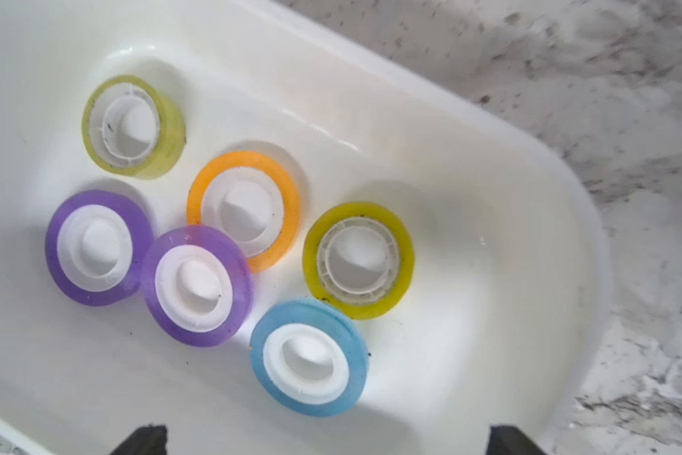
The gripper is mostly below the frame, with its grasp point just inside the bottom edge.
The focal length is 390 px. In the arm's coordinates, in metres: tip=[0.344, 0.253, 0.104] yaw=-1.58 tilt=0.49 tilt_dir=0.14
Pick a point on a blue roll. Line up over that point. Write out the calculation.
Blue roll: at (307, 341)
Where the gripper would land: (332, 356)
Offset right in the image ≈ -0.013 m
Offset up in the image ≈ 0.003 m
Image right, in the arm's axes = (cos(yaw), sin(yaw)) = (cos(-1.58), sin(-1.58)) = (-0.009, -1.000)
Image up, in the arm's axes = (-sin(yaw), cos(yaw)) = (1.000, -0.009)
Move = offset right × image right + offset up × image up = -0.013 × (-0.009, -1.000) + 0.003 × (1.000, -0.009) = (0.003, 0.013) m
Goal = tip + move = (0.344, 0.253) + (0.003, 0.013) = (0.347, 0.266) m
Distance to move = √(0.003² + 0.013²) = 0.013 m
Lined up before the move (within 0.02 m)? 0.013 < 0.02, so yes
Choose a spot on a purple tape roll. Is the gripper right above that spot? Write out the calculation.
Purple tape roll: at (99, 240)
Where the gripper would land: (332, 356)
Offset right in the image ≈ -0.119 m
Offset up in the image ≈ 0.048 m
Image right, in the arm's axes = (cos(yaw), sin(yaw)) = (cos(-1.58), sin(-1.58)) = (-0.009, -1.000)
Image up, in the arm's axes = (-sin(yaw), cos(yaw)) = (1.000, -0.009)
Move = offset right × image right + offset up × image up = -0.119 × (-0.009, -1.000) + 0.048 × (1.000, -0.009) = (0.049, 0.119) m
Goal = tip + move = (0.344, 0.253) + (0.049, 0.119) = (0.393, 0.372) m
Distance to move = √(0.049² + 0.119²) = 0.129 m
Lined up (within 0.02 m)? 0.129 ≥ 0.02, so no
